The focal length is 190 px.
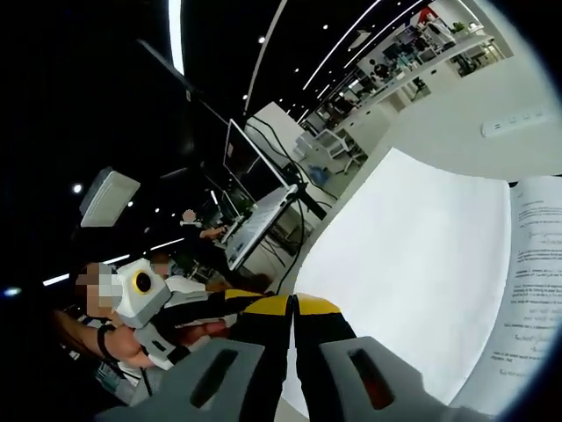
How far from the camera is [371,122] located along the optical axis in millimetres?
2119

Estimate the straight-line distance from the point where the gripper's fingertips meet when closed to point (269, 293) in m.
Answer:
0.31

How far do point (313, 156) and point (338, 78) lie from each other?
328.1cm

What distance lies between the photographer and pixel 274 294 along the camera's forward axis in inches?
15.57

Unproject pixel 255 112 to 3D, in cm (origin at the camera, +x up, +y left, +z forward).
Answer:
(276.2, 89.6, 440.0)

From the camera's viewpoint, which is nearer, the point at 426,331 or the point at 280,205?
the point at 426,331

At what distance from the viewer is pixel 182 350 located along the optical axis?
0.378 ft

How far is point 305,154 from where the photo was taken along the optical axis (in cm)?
398.7

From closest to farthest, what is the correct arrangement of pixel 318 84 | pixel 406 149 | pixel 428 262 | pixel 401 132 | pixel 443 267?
pixel 443 267
pixel 428 262
pixel 406 149
pixel 401 132
pixel 318 84

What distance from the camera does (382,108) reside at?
6.257 feet

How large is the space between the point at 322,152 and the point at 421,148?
3264 mm

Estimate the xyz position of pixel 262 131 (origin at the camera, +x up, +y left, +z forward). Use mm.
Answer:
(2086, 651, 4240)

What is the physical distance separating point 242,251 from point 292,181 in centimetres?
21.4

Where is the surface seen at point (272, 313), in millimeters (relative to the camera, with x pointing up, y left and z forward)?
(-52, 9, 88)

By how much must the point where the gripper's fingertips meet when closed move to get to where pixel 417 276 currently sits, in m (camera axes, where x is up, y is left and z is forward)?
(-0.006, -0.140, 0.038)

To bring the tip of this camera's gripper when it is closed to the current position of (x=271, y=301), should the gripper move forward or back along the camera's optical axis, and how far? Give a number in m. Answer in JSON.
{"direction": "back", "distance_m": 0.024}

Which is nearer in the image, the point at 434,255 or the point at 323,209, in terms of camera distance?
the point at 434,255

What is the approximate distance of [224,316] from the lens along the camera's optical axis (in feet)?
0.64

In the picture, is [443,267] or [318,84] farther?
[318,84]

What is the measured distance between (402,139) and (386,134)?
7.45 inches

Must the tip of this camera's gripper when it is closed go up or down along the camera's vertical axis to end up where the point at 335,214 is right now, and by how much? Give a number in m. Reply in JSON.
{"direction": "up", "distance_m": 0.066}

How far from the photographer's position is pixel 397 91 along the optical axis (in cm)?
204.6

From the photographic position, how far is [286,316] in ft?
0.29

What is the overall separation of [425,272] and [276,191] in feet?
1.39

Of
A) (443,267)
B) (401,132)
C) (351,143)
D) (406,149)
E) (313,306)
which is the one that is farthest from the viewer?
(351,143)

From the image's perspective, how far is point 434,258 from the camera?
0.16 metres

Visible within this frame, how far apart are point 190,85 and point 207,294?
36.3 cm
